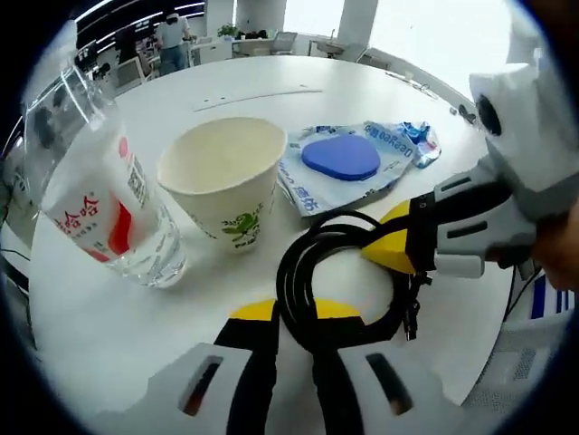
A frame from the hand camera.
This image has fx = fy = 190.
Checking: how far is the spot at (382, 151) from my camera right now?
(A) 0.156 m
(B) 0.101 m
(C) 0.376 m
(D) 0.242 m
D
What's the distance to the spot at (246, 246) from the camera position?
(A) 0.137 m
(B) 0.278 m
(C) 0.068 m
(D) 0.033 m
A
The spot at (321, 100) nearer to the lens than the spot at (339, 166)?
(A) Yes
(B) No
B
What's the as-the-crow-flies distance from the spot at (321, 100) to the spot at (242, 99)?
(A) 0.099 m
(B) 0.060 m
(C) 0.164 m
C
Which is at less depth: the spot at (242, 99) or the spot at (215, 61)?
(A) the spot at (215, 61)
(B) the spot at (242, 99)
B
